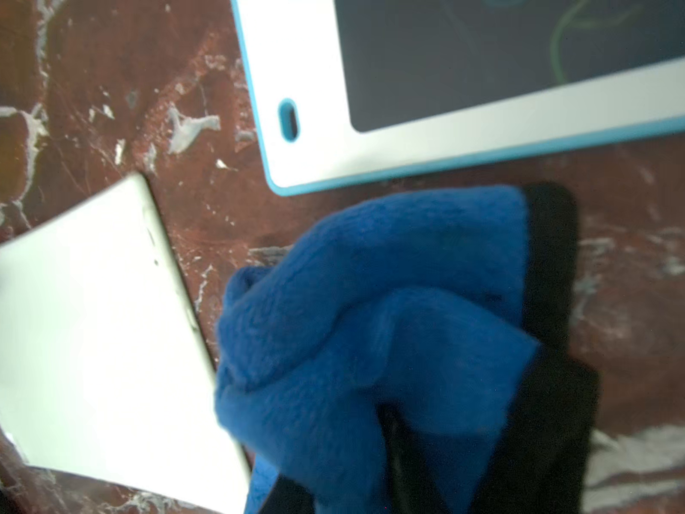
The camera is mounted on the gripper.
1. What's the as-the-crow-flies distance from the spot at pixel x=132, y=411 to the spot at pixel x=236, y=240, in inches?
5.1 inches
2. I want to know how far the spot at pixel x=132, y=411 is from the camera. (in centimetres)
16.5 centimetres
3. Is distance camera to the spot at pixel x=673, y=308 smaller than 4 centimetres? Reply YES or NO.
NO
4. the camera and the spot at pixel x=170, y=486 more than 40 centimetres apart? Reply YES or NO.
NO
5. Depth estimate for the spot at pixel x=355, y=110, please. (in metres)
0.072 metres
